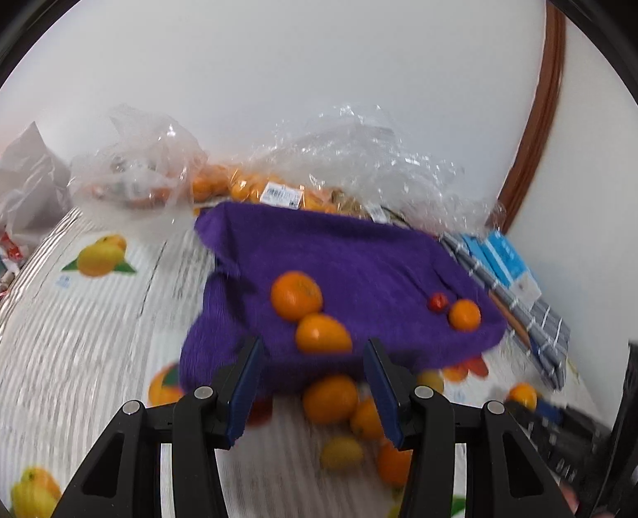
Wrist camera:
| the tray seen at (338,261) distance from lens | 30 cm |
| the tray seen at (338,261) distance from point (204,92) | 36 cm |
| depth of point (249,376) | 8 cm |
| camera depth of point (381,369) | 9 cm |
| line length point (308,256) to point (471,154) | 53 cm |
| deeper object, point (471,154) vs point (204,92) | point (471,154) |
